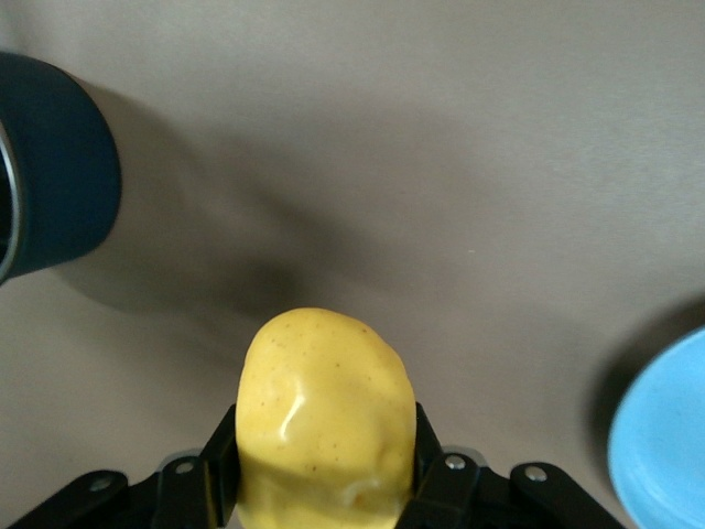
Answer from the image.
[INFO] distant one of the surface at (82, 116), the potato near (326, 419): the surface at (82, 116)
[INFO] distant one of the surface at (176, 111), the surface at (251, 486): the surface at (176, 111)
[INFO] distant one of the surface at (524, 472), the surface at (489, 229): the surface at (489, 229)
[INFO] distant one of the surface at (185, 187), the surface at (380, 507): the surface at (185, 187)
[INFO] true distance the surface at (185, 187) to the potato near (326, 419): 0.246 m
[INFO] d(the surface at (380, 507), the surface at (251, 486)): 0.039 m
